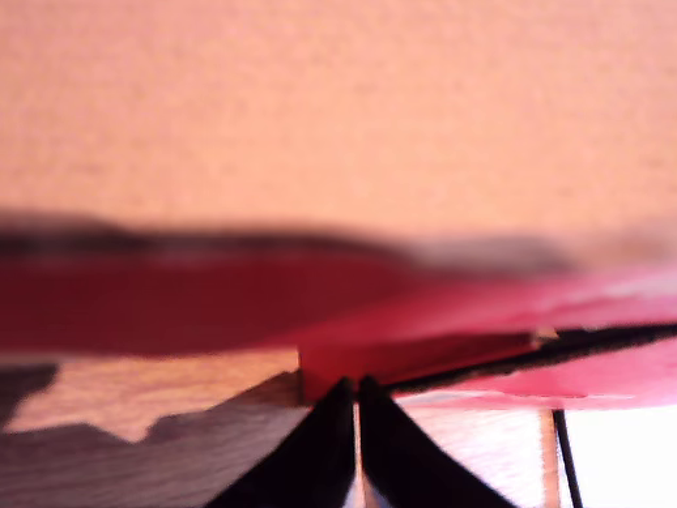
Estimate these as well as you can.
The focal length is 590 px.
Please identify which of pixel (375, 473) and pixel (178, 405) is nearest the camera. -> pixel (375, 473)
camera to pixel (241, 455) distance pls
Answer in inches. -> approximately 5.8 inches
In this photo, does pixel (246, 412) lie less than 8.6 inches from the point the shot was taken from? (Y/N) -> Y
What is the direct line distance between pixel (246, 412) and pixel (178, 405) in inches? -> approximately 0.7 inches
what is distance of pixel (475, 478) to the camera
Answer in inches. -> approximately 3.4 inches
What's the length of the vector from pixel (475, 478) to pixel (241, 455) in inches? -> approximately 3.1 inches
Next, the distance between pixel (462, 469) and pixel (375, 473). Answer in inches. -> approximately 0.6 inches
